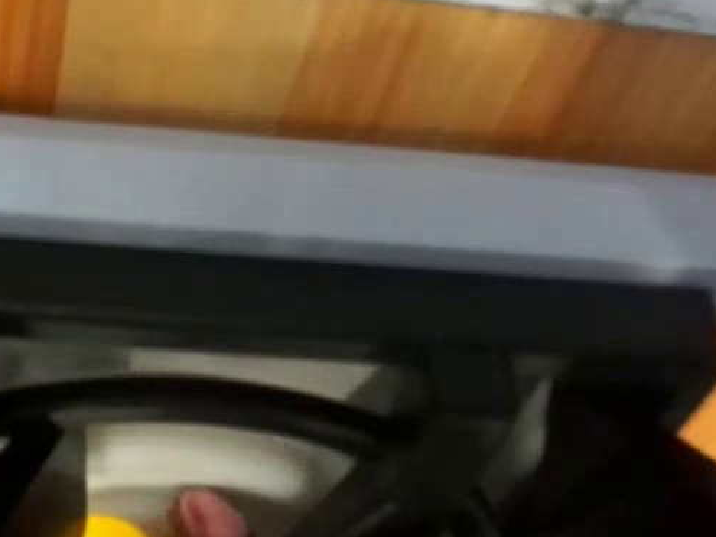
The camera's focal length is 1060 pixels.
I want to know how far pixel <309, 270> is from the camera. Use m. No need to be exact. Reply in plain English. Measured from the camera, pixel <309, 270> is 0.14 m away.
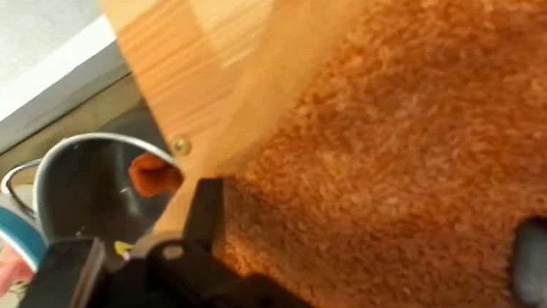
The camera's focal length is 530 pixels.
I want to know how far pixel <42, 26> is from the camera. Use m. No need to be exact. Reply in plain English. Measured from the camera, pixel <42, 26> is 1.07 m away.
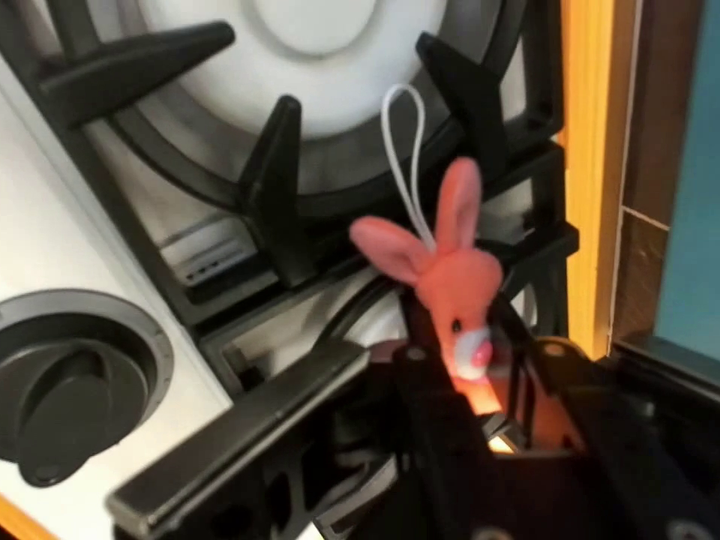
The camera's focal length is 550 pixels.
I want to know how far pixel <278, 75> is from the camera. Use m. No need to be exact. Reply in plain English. Measured from the camera, pixel <278, 75> is 0.13 m away.
